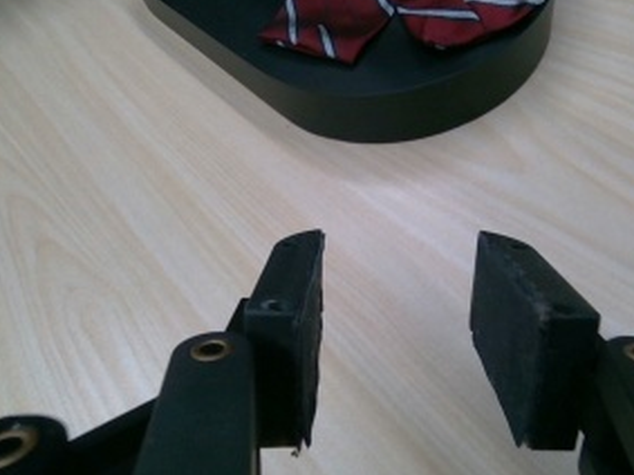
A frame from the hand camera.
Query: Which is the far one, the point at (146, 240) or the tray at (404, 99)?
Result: The point at (146, 240)
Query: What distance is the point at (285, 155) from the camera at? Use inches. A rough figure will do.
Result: 9 in
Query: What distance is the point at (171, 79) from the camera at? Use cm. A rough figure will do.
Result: 28 cm
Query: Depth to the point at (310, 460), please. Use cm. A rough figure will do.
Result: 16 cm
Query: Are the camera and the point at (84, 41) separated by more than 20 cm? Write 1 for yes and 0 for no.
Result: 1
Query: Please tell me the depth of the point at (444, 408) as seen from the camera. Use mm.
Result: 153 mm
